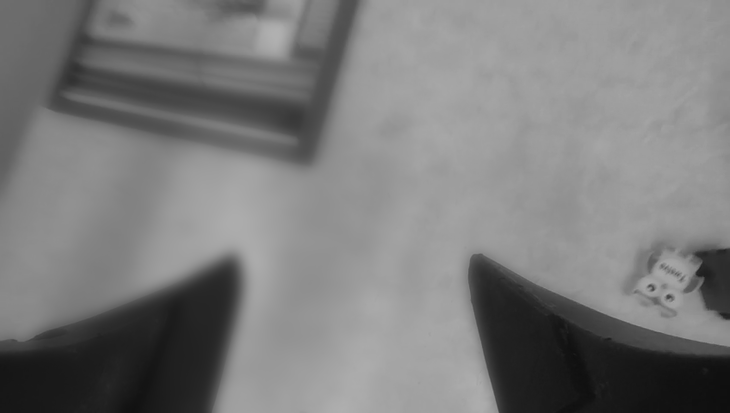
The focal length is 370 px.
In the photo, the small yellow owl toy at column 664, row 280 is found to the right of the gripper.
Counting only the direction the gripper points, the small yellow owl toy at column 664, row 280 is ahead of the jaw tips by 115 mm.
